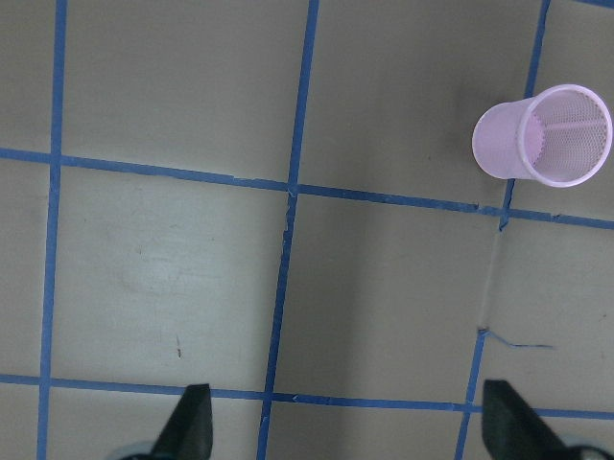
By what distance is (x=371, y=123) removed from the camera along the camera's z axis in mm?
474

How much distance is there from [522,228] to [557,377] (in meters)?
0.196

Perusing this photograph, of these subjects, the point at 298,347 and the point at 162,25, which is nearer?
the point at 162,25

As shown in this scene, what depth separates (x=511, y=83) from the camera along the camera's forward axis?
0.483 metres

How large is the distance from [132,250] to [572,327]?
518mm

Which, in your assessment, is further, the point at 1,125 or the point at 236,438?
the point at 236,438

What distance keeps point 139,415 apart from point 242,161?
30.5cm

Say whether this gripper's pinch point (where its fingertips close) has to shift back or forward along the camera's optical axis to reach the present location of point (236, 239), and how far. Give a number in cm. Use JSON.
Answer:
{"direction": "forward", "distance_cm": 31.7}

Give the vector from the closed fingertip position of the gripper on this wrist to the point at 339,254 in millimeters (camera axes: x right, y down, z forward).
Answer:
(20, -32, 332)

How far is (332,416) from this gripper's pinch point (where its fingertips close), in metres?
0.395

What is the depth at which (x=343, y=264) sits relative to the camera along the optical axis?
0.495 m

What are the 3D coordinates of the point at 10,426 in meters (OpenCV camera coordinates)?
(-0.327, 0.213, 0.482)

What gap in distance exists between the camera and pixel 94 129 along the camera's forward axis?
0.446 meters

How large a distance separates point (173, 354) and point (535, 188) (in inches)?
17.58

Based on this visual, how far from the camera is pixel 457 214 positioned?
50.0 centimetres

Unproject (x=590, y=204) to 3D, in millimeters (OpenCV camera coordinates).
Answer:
(326, -32, 515)

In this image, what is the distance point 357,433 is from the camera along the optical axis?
1.734ft

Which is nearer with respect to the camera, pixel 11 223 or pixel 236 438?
pixel 11 223

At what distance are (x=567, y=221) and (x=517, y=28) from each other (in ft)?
0.735

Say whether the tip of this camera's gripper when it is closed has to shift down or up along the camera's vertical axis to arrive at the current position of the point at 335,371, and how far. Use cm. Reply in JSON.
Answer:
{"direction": "down", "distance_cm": 10.4}

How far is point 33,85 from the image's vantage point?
43.4 centimetres

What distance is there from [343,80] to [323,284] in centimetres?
21.9

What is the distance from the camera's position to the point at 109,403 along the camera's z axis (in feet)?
1.609

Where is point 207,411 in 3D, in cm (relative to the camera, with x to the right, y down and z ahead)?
(-3.2, 5.7, 14.1)

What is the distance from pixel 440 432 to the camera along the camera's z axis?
541mm
